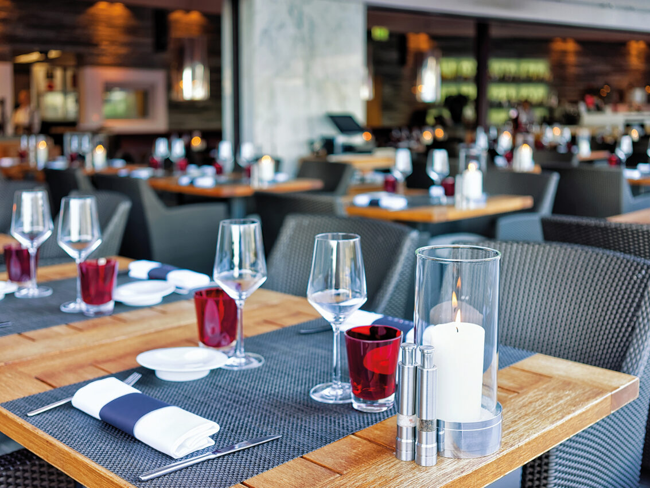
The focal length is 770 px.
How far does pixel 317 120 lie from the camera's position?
27.3 feet

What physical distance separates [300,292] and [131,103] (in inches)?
400

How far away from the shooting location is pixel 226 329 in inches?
56.4

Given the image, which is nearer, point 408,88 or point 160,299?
point 160,299

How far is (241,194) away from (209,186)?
218 millimetres

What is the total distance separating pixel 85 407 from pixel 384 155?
772cm

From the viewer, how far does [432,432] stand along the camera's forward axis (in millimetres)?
953

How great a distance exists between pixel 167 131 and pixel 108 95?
42.3 inches

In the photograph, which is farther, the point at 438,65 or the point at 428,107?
the point at 428,107

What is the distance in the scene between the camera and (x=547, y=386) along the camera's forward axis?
4.12 ft

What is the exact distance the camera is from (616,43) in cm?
1635

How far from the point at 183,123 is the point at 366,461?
38.2ft

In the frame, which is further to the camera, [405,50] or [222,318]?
[405,50]

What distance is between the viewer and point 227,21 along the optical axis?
25.8ft

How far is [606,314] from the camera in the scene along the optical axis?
166 centimetres

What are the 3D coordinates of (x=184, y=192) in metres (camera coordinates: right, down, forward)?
(-1.04, -0.38, 5.71)

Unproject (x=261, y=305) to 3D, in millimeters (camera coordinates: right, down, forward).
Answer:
(-149, 144, 1802)

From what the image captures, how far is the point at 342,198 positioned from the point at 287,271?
2.01 meters

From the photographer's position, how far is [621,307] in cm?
163

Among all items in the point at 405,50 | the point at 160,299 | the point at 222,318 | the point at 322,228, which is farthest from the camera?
the point at 405,50

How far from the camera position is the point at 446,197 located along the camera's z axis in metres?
4.05

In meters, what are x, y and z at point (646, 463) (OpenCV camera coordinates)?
(0.85, 0.58, 2.06)

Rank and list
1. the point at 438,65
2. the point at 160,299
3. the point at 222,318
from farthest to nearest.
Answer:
1. the point at 438,65
2. the point at 160,299
3. the point at 222,318
